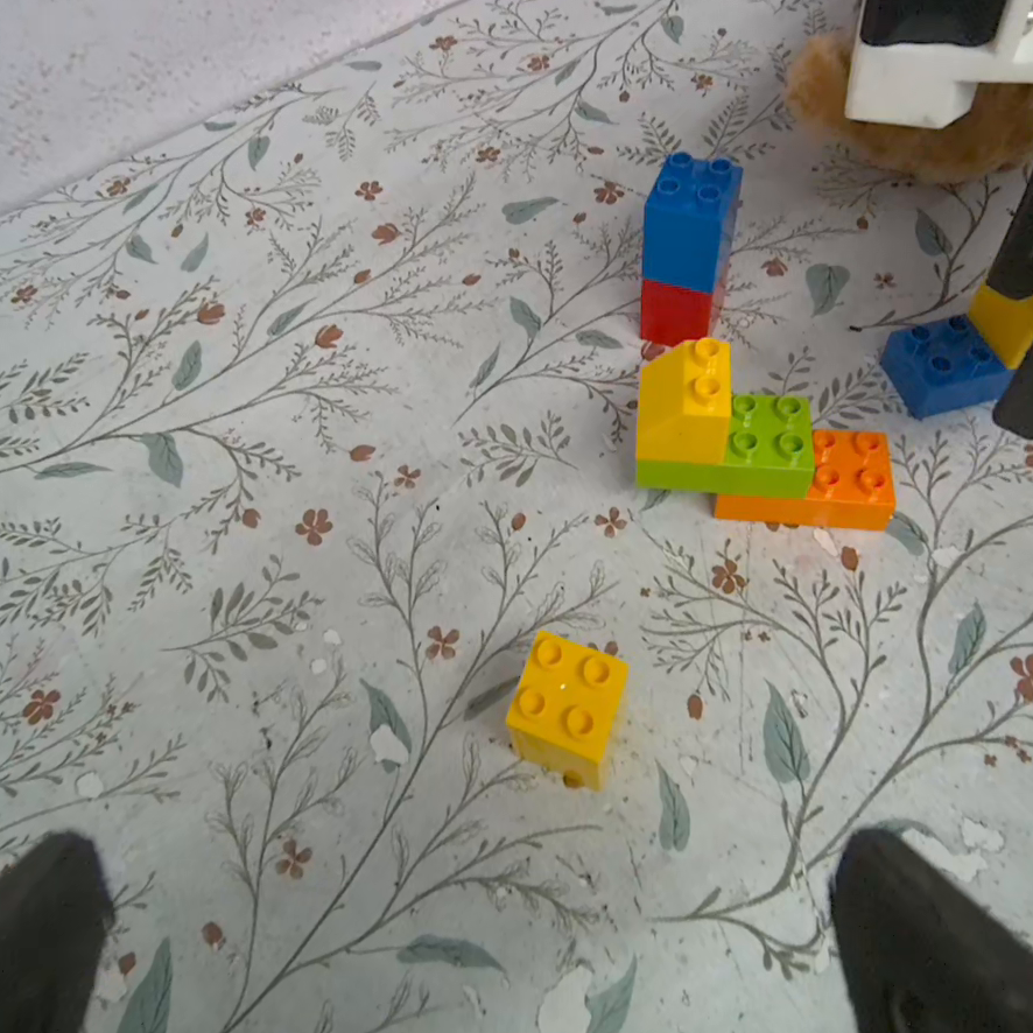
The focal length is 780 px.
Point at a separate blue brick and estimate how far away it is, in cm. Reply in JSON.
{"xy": [694, 198], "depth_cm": 31.5}
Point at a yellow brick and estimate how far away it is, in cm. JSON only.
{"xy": [561, 718], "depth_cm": 24.6}
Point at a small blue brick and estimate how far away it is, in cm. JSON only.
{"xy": [942, 369], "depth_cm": 31.6}
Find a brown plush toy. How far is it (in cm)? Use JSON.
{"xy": [989, 140], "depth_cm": 34.6}
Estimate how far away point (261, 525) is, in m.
0.348
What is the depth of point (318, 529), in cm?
34.1
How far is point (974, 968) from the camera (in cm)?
7.1
